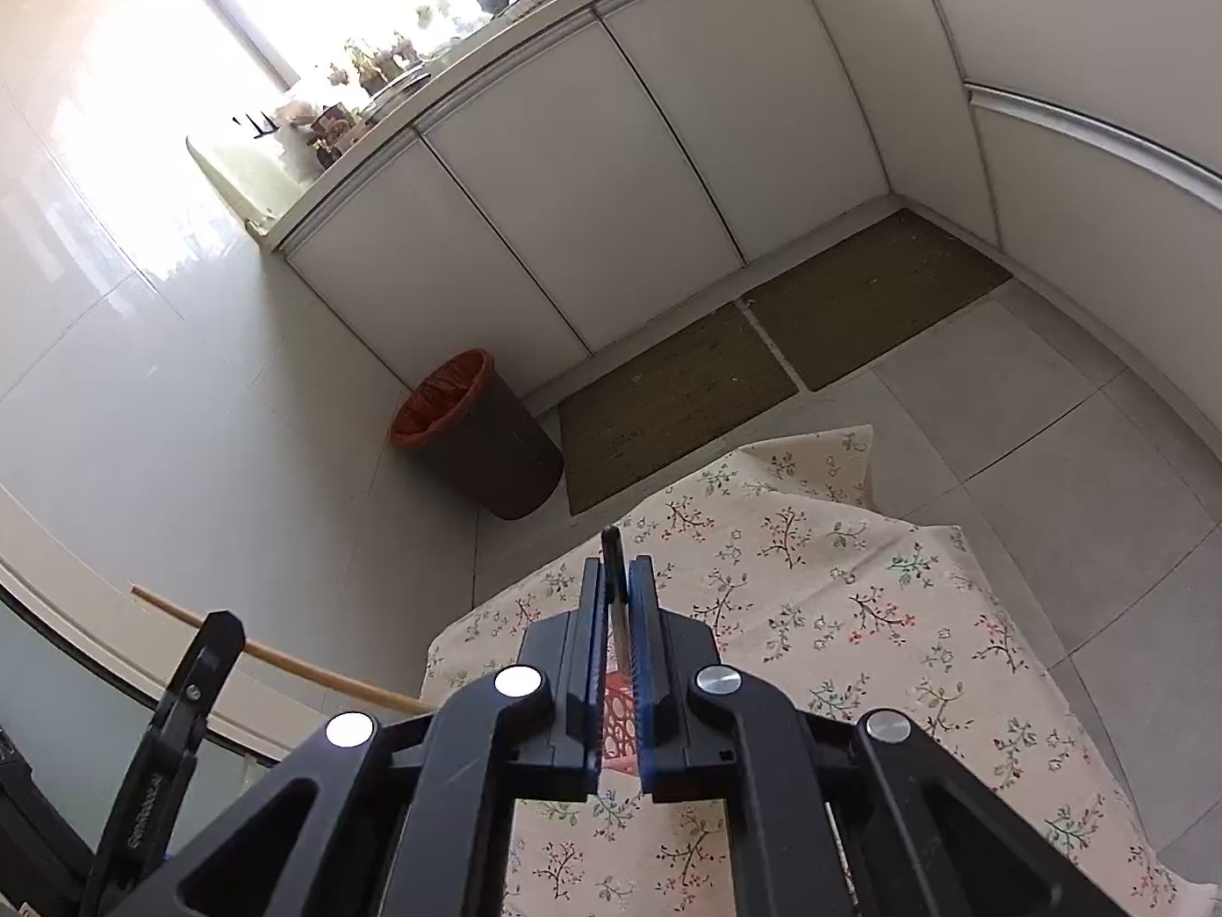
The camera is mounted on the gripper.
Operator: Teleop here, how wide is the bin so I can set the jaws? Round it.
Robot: 22 centimeters wide.
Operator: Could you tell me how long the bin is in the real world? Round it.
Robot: I make the bin about 37 centimeters.
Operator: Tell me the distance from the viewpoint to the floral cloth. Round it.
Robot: 39 centimeters from the camera.
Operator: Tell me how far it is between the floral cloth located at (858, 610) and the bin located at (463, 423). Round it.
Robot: approx 77 centimeters
